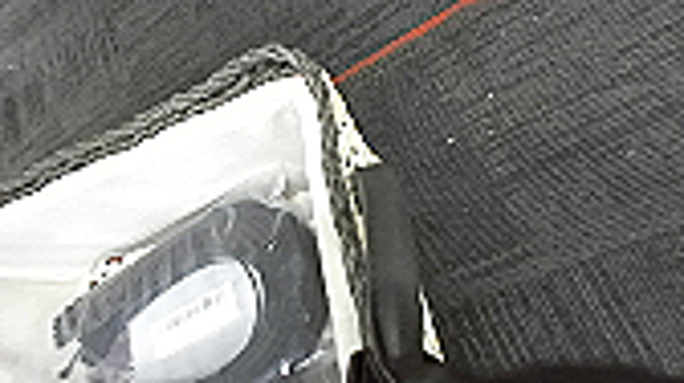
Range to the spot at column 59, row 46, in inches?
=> 22
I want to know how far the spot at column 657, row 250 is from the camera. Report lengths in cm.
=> 26
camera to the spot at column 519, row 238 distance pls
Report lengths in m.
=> 0.29
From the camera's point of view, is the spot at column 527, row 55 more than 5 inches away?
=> yes
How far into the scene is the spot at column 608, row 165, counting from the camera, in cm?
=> 28
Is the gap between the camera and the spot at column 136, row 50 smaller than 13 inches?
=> no
